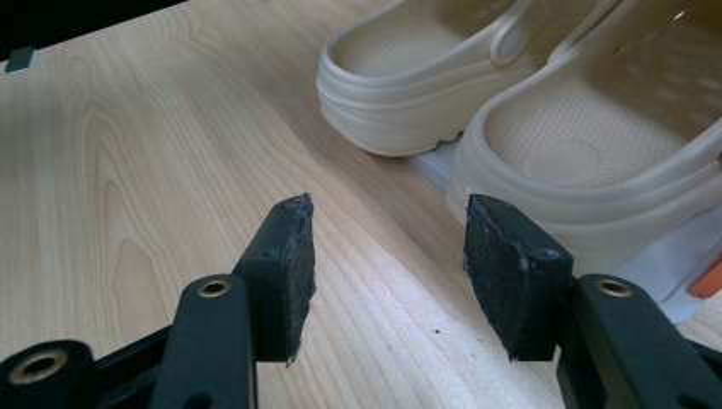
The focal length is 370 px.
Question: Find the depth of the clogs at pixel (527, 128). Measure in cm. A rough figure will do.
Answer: 18 centimeters.

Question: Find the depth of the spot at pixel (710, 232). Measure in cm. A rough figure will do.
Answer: 18 centimeters.

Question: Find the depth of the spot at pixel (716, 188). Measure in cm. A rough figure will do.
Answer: 15 centimeters.

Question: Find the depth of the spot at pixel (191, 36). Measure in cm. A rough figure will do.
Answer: 38 centimeters.

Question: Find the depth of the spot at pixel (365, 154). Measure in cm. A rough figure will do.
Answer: 25 centimeters.

